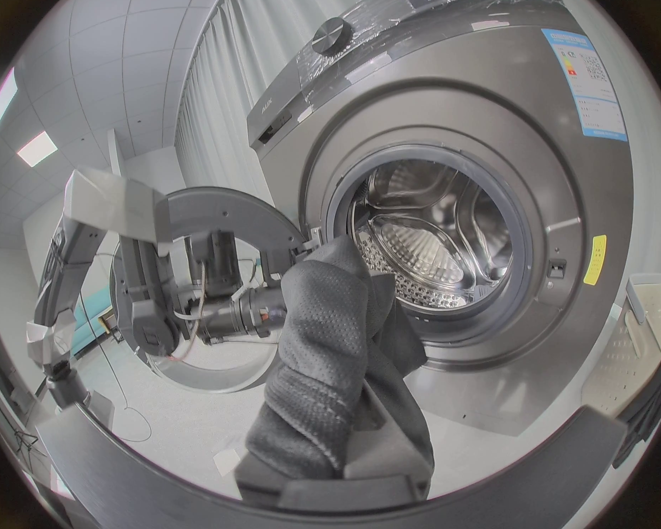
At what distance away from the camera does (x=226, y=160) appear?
145.7cm

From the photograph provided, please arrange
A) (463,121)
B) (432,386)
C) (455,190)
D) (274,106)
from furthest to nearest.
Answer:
(455,190) > (432,386) > (274,106) > (463,121)

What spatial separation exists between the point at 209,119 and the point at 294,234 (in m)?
2.170

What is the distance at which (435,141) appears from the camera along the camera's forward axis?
161 millimetres

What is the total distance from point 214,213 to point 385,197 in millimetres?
475

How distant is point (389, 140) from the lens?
0.195 metres

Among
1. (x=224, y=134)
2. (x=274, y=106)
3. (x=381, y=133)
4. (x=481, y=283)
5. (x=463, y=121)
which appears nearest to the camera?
(x=463, y=121)

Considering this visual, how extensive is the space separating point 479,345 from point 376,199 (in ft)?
1.607

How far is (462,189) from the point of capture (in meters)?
0.370

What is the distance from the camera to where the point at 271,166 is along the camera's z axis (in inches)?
14.11

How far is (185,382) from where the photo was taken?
0.777 ft

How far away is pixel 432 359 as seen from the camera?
0.984 feet

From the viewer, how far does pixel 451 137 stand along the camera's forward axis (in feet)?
0.490

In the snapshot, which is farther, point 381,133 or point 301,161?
point 301,161

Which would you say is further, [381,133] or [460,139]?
[381,133]

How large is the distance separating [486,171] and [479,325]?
20.5 cm

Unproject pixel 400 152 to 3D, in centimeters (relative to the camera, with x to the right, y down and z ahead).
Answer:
(8.4, -13.3, 19.1)

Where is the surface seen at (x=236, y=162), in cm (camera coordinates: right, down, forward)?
(-80.9, -87.6, 134.9)

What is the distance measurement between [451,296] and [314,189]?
1.576 feet

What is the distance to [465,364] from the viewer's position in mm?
250

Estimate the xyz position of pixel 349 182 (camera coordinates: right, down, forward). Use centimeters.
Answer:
(2.9, -12.3, 26.0)

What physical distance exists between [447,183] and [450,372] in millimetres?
422

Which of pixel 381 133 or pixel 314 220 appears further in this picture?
pixel 314 220
